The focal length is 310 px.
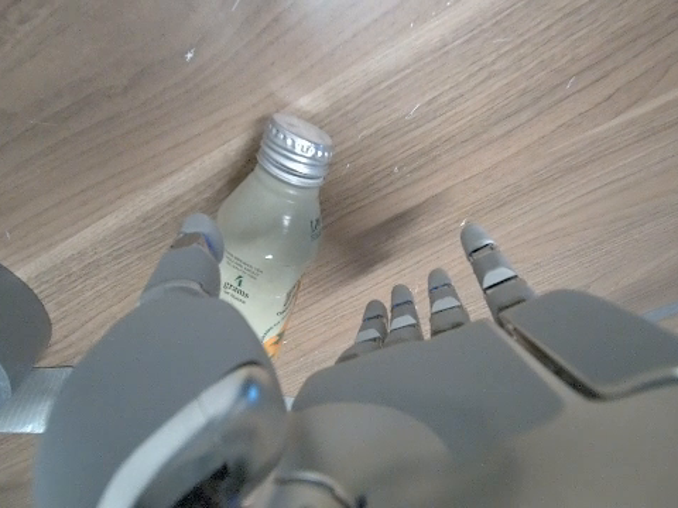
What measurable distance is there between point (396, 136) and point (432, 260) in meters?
0.104

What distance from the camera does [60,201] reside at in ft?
0.626

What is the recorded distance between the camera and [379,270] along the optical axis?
0.262 m

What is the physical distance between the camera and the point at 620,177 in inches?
9.80

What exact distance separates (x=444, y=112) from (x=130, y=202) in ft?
0.679

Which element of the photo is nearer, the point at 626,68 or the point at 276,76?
the point at 276,76

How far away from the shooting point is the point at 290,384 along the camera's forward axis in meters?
0.329

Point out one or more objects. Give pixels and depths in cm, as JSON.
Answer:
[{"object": "ribbed silver metal cap", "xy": [298, 141], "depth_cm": 14.8}, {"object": "bottle", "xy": [262, 244], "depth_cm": 16.2}]

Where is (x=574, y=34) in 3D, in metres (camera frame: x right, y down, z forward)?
(0.133, -0.115, 0.190)

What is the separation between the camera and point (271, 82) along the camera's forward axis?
0.577 ft

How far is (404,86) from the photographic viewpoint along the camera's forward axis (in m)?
0.189

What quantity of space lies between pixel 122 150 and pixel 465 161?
0.218 metres

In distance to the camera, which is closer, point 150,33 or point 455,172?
point 150,33

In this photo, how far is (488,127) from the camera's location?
211 millimetres

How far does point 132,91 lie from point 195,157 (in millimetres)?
43

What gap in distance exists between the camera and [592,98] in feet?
0.696

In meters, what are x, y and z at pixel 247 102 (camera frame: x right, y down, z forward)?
(-0.053, -0.080, 0.179)

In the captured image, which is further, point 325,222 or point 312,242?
point 325,222
